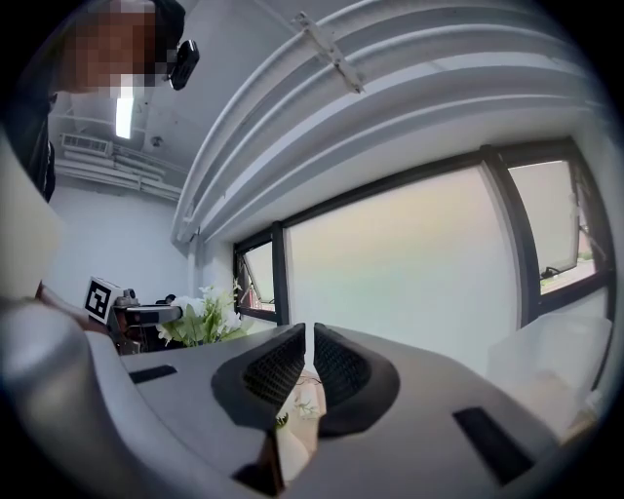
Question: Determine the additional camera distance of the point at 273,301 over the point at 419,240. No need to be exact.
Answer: Around 82 cm

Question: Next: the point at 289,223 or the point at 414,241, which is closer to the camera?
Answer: The point at 414,241

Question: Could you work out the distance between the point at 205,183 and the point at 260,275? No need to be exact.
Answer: Around 110 cm

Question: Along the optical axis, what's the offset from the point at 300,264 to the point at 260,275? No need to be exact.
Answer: Around 40 cm

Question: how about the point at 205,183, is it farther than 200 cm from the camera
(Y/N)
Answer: N

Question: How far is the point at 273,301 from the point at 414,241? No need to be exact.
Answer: Around 142 cm

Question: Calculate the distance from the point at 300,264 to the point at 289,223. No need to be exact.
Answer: Around 38 cm

